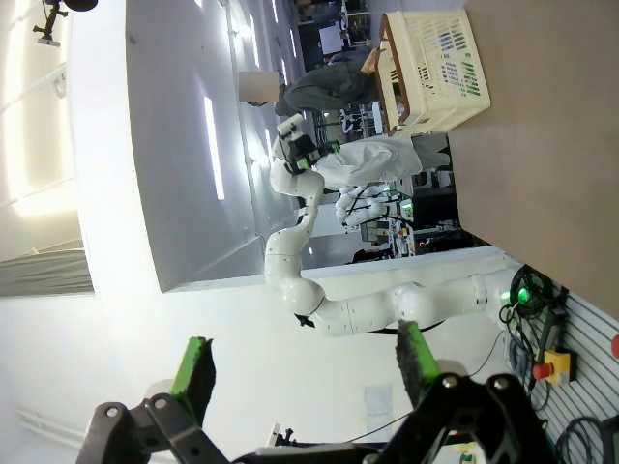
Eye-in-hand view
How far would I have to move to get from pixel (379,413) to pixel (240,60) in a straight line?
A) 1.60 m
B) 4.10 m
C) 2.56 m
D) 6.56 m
B
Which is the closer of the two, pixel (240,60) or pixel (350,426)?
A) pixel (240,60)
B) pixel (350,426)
B
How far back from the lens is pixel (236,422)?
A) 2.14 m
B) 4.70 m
A
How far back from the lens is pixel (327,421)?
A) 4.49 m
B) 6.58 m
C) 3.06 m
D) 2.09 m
D
